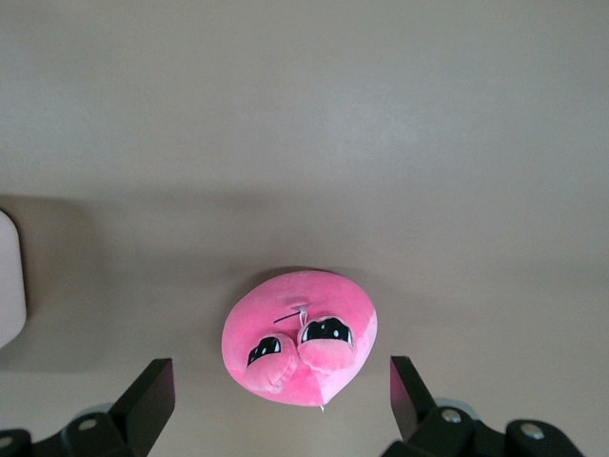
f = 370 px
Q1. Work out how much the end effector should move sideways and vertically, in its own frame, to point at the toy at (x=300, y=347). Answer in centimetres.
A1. Shift 0.6 centimeters to the right and 7.3 centimeters down.

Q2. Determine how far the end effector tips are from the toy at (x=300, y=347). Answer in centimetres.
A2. Looks like 19.1 centimeters.

